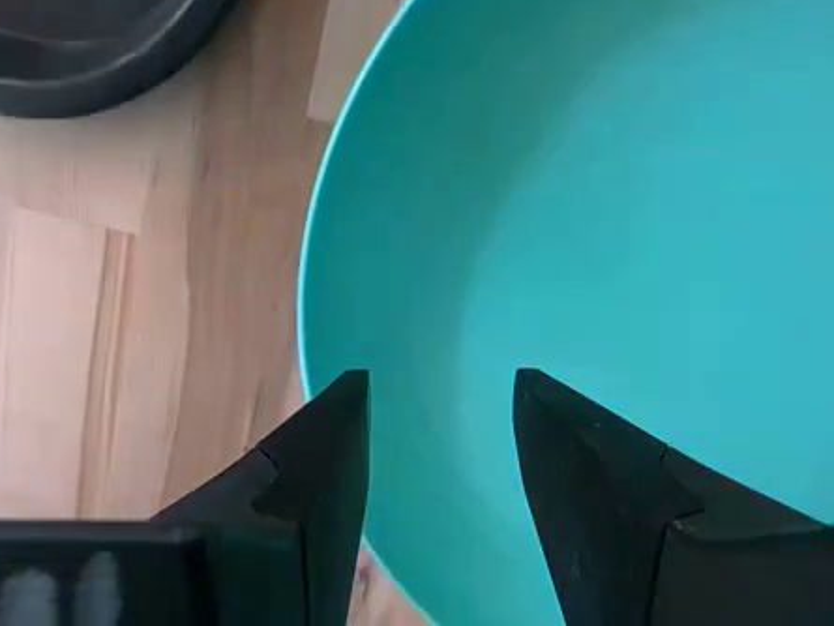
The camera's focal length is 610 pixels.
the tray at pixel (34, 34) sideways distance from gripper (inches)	left by 4.8
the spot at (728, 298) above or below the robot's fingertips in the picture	above
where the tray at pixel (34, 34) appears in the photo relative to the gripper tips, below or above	above
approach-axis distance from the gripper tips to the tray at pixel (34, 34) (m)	0.105
